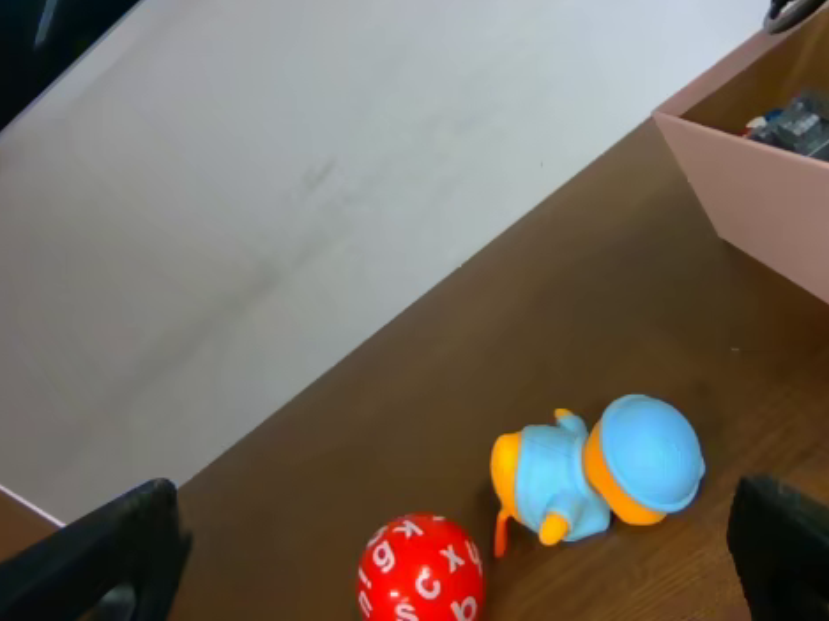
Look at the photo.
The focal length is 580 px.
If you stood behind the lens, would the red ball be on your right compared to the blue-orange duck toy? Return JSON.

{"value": "no"}

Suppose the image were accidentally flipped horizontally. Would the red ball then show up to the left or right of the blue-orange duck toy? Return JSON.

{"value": "right"}

